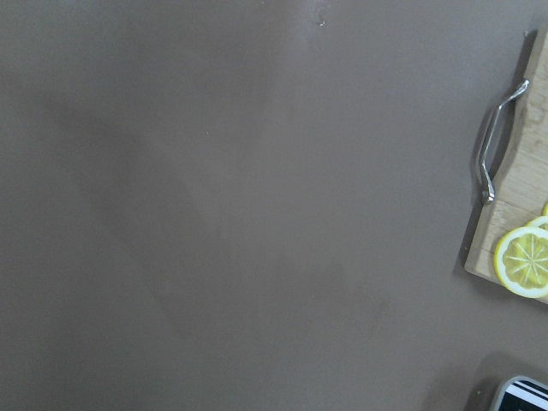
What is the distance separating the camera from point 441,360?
0.336 metres

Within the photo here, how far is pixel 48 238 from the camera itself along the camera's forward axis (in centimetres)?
31.1

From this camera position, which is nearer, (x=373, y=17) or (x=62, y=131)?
(x=62, y=131)

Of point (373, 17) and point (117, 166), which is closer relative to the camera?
point (117, 166)

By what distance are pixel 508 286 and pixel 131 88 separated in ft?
1.141

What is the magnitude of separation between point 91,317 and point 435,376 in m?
0.285

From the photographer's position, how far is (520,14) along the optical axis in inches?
14.58

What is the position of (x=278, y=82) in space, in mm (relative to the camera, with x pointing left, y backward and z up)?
(-4, -340, 107)

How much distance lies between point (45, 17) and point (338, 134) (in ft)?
0.853

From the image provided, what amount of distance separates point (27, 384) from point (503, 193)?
411mm

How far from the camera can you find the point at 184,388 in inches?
12.32

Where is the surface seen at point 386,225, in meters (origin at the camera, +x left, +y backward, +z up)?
(-0.096, -0.340, -0.015)

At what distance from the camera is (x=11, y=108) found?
1.036ft

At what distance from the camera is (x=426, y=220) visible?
1.130ft

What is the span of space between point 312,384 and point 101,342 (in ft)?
0.560

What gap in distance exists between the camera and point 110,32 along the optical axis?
1.078 ft

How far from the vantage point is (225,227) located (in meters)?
0.326

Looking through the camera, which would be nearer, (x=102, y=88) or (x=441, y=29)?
(x=102, y=88)

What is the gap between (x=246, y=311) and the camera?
323mm

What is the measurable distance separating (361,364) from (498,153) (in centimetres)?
22.1

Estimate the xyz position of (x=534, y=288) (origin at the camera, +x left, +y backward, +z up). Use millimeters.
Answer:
(-213, -324, -66)
